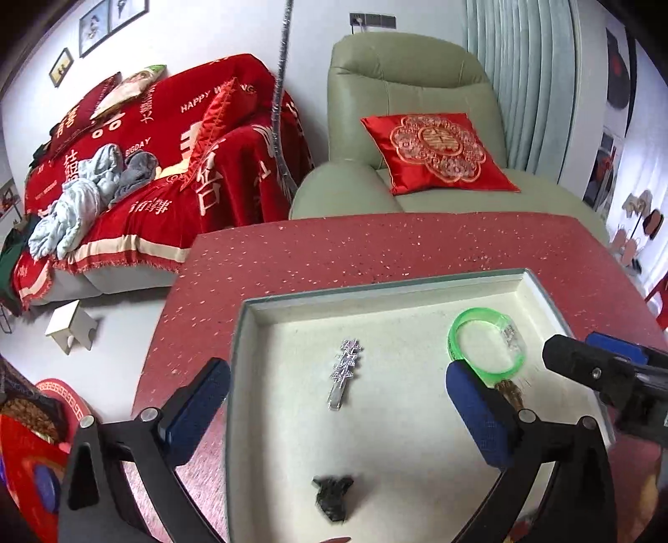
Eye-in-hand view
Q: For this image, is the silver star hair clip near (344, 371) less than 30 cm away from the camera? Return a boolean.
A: True
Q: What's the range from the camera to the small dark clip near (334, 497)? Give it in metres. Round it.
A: Somewhere near 0.12 m.
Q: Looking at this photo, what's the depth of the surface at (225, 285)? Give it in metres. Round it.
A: Looks like 0.28 m.
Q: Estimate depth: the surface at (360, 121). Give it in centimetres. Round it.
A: Roughly 80 cm.
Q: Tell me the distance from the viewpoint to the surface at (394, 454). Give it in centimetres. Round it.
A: Depth: 15 cm.
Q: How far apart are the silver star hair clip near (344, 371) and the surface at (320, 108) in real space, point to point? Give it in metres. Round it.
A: About 1.39 m apart.
